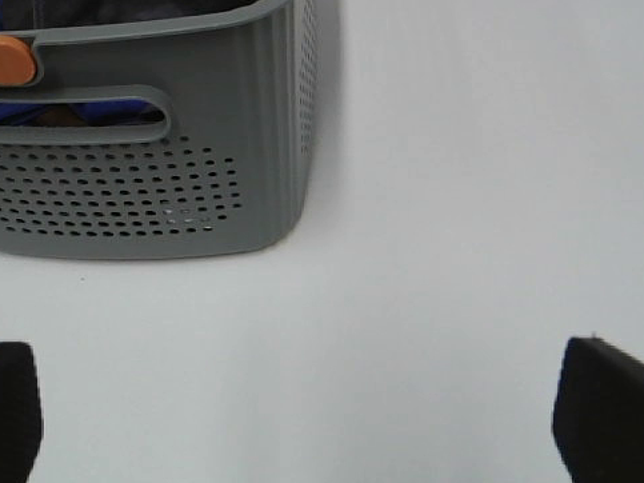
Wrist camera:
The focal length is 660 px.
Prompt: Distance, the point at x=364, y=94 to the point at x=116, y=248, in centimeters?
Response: 23.5 centimeters

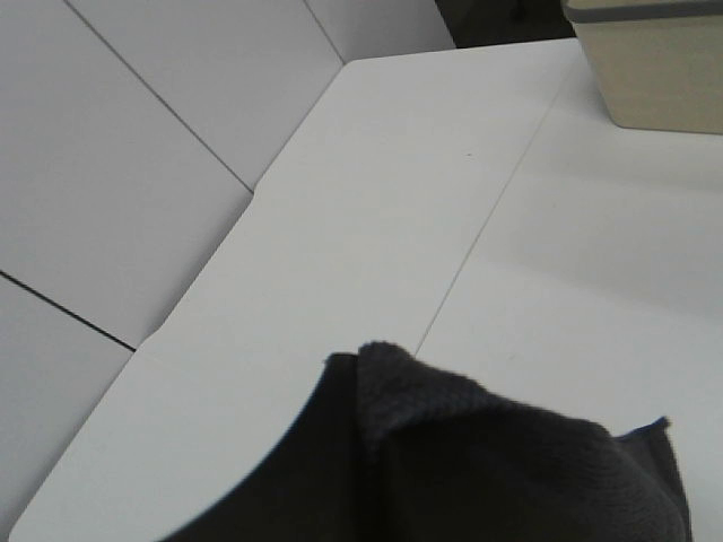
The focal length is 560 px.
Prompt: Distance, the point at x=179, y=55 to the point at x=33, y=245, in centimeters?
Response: 43.8 centimeters

